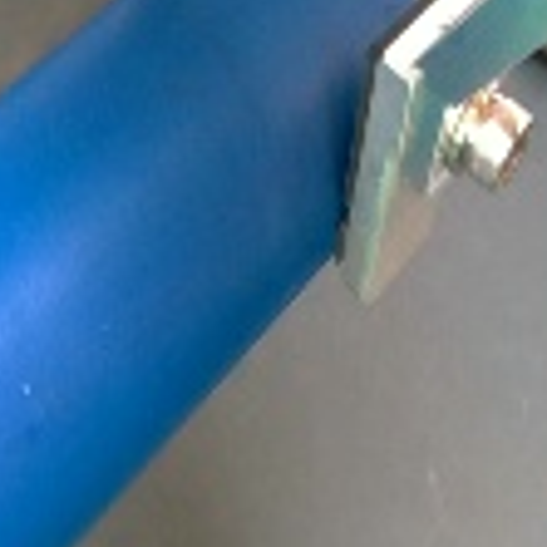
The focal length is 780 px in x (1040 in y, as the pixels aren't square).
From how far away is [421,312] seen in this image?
0.304 m

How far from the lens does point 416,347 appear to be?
0.971ft

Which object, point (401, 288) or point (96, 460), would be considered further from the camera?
point (401, 288)

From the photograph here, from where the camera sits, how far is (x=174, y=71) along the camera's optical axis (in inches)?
5.16

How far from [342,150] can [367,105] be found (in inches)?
0.77

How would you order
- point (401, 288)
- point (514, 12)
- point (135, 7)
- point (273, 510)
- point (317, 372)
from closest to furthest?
point (514, 12)
point (135, 7)
point (273, 510)
point (317, 372)
point (401, 288)

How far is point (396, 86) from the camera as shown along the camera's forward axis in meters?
0.116

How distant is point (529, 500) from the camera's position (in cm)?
27.0

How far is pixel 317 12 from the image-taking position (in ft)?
0.463

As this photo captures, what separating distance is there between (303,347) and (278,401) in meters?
0.021

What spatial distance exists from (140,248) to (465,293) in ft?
0.690

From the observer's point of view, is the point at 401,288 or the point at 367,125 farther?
the point at 401,288

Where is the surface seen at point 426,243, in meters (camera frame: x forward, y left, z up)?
(0.320, -0.061, 0.009)

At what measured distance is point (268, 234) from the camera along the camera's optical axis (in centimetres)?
13.6

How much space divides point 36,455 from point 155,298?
26 millimetres

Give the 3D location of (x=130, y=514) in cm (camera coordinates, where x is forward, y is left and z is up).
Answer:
(25.5, 4.8, -6.1)

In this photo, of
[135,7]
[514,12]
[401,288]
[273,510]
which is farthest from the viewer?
[401,288]

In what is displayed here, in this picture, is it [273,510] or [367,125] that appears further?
[273,510]

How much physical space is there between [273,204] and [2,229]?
4.6 centimetres

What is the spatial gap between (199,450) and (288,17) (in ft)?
0.507

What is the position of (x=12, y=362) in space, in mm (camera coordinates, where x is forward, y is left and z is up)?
(114, 39, -10)

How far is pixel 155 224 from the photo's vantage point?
0.408 feet

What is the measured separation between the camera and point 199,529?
0.836ft
